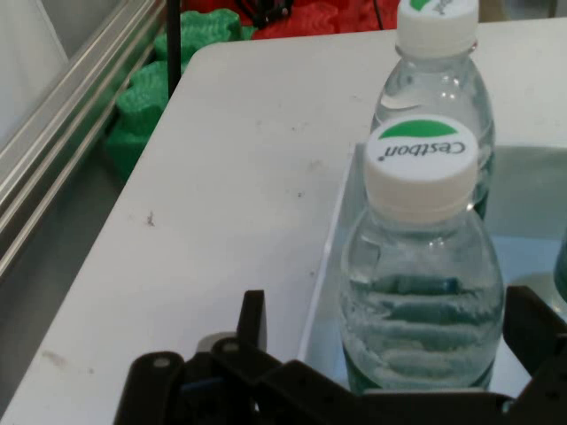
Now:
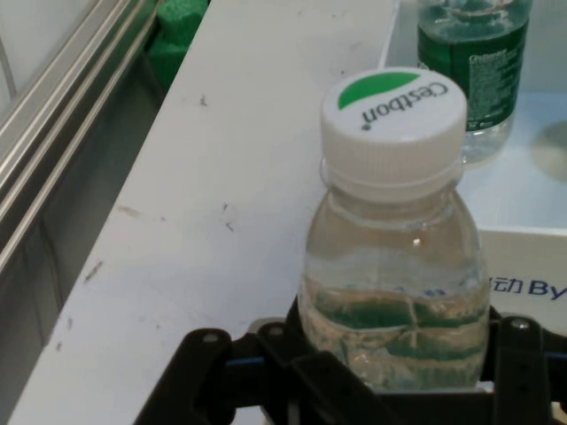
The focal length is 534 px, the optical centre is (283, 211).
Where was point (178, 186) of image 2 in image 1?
[113, 327]
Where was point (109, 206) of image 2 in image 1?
[55, 301]
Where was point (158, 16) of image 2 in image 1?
[117, 105]
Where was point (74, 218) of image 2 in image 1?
[14, 319]
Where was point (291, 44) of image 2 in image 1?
[248, 158]
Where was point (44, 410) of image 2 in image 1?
out of view
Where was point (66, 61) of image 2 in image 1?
[10, 159]
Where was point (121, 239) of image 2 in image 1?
[41, 396]
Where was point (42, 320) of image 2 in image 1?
out of view
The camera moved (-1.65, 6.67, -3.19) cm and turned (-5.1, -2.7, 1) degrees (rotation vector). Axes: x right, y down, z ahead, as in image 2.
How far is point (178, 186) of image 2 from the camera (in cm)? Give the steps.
In image 1: (113, 327)
Lens distortion: small
Without the rotation = (113, 327) rotated by (5.1, 2.7, -1) degrees = (144, 279)
Parallax in y = 279 - 186 = 93 px
Pixels from centre = 279 - 211 = 68 px
Depth = (focal length · move down - pixels from centre · move ahead) / parallax = (534 · 6.67 - 68 · (-3.19)) / 93 = (3561.78 - (-216.92)) / 93 = 3778.7 / 93 = 40.6 cm
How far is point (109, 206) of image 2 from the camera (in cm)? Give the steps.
In image 1: (55, 301)
Lens distortion: small
Without the rotation = (55, 301) rotated by (5.1, 2.7, -1) degrees = (88, 255)
Parallax in y = 255 - 206 = 49 px
Pixels from centre = 255 - 211 = 44 px
Depth = (focal length · move down - pixels from centre · move ahead) / parallax = (534 · 6.67 - 44 · (-3.19)) / 49 = (3561.78 - (-140.36)) / 49 = 3702.14 / 49 = 75.6 cm
